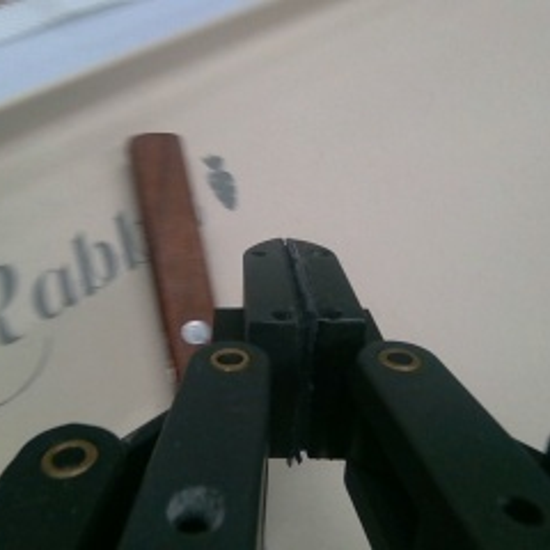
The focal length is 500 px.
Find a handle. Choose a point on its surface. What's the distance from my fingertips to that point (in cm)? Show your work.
Where the fingertips would meet: pixel (278, 284), depth ≈ 11.2 cm
Handle: pixel (170, 230), depth ≈ 13.8 cm
Forward = object depth − fingertip depth = 13.8 − 11.2 = 2.6 cm
Right of the fingertips ≈ -2.7 cm
Down from the fingertips ≈ -1.4 cm
Total distance = √(forward² + right² + down²) = √(2.6² + (-2.7)² + (-1.4)²) = 4.0 cm
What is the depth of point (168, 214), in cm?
14.0
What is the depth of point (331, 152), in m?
0.172
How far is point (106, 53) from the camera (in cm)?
17.1
